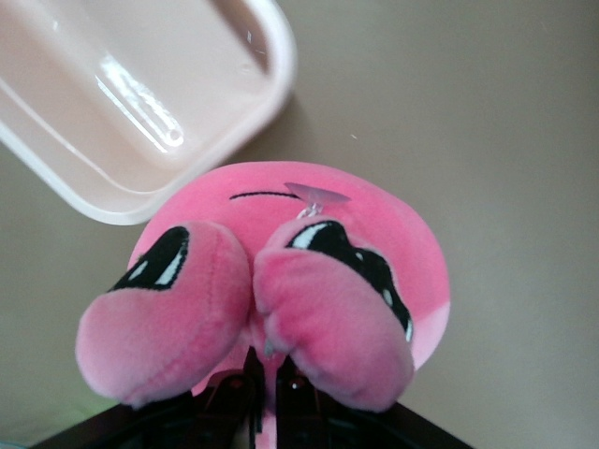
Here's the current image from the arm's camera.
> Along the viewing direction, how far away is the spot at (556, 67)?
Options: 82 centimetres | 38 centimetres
38 centimetres
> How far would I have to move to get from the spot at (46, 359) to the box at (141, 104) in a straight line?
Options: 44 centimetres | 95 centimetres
44 centimetres
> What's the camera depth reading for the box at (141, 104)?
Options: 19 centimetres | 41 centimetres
41 centimetres
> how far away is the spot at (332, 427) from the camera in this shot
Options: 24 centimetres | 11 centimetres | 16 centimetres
11 centimetres
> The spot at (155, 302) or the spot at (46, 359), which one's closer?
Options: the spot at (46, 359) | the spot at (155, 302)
the spot at (155, 302)
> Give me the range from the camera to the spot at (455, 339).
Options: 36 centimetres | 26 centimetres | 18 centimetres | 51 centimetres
51 centimetres
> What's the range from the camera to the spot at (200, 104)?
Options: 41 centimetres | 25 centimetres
41 centimetres
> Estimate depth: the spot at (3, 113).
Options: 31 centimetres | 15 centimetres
31 centimetres
